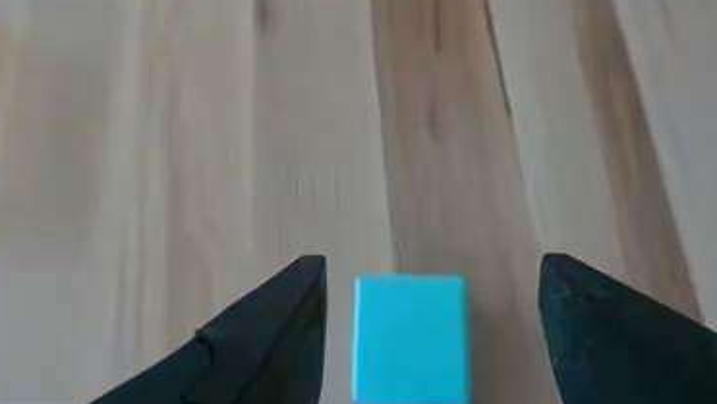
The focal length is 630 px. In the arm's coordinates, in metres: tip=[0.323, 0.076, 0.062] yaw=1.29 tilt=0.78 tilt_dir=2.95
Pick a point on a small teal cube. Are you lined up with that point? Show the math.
Small teal cube: pixel (412, 329)
Where the gripper would land if it went straight down: (444, 340)
Error right in the picture ~ -0.007 m
Error up in the picture ~ 0.003 m
Picture right, in the arm's axes = (cos(yaw), sin(yaw)) = (cos(1.29), sin(1.29)) = (0.277, 0.961)
Picture up, in the arm's axes = (-sin(yaw), cos(yaw)) = (-0.961, 0.277)
Move = error right * picture right + error up * picture up = -0.007 * (0.277, 0.961) + 0.003 * (-0.961, 0.277) = (-0.005, -0.006) m
New position = tip + move = (0.323, 0.076) + (-0.005, -0.006) = (0.318, 0.070) m
Length of the move = sqrt((-0.005)**2 + (-0.006)**2) = 0.008 m
Lined up (within 0.02 m)? 0.008 < 0.02, so yes
